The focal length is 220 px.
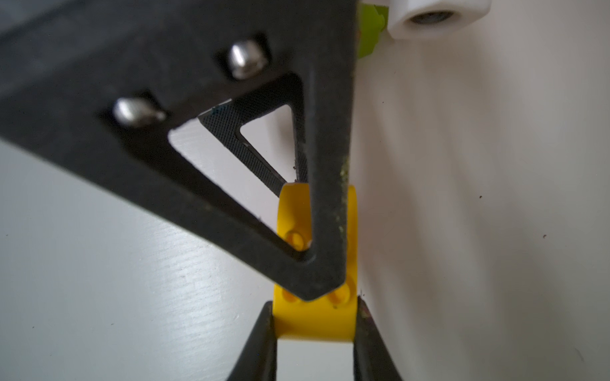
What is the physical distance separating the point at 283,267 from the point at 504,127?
0.766 ft

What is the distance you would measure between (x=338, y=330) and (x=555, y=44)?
0.307m

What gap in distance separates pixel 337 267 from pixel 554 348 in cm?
23.2

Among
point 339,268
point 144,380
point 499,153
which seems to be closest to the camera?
point 339,268

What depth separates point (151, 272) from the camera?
177 millimetres

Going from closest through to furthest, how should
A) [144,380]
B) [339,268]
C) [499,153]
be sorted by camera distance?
[339,268], [144,380], [499,153]

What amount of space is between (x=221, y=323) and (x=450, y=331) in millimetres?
178

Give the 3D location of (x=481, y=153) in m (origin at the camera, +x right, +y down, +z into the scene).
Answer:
(0.152, -0.029, 0.188)

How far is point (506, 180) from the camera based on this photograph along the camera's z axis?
186mm

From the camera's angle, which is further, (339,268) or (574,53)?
(574,53)

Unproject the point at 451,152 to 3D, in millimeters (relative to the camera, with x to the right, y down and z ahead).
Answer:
(126, -30, 188)

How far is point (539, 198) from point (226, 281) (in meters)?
0.267

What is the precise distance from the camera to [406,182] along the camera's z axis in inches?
7.29

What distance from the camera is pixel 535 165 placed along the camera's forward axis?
187 millimetres

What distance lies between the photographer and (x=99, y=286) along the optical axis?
17.6 cm

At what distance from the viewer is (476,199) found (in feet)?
0.602

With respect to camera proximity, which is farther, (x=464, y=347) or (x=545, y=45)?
(x=545, y=45)

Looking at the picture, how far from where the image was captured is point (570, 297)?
0.174 metres

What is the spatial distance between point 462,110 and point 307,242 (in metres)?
0.194

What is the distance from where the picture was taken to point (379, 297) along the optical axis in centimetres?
17.4

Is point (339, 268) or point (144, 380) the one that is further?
point (144, 380)

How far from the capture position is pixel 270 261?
63mm

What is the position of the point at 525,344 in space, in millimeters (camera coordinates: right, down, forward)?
(173, 113, 170)
